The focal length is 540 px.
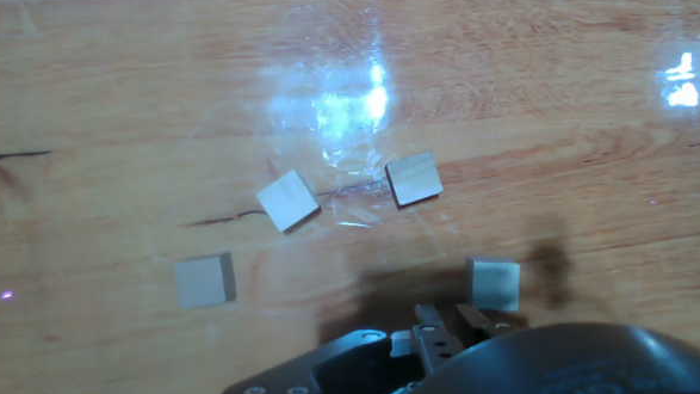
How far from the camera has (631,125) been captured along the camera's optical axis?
14.64 inches

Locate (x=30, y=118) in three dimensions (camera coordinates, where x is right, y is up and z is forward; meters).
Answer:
(-0.219, 0.054, 0.373)

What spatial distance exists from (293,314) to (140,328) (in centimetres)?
10.6

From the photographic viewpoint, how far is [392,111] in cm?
37.2

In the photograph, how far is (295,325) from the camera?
14.80 inches

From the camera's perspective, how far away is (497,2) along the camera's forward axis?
0.370m

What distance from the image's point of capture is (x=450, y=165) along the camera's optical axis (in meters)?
0.373

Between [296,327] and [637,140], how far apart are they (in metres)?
0.269

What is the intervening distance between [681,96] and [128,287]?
1.326ft

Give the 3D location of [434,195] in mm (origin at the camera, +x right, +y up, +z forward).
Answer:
(59, 1, 373)

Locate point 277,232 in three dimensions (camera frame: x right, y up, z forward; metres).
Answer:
(-0.051, -0.024, 0.375)

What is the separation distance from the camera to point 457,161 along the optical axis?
1.222ft

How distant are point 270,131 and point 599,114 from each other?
22.8 cm

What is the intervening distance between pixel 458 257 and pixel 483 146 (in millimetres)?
79

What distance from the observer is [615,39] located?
371 mm

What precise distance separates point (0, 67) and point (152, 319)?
201 millimetres

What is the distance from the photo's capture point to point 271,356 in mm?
376

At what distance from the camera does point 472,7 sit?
370 millimetres
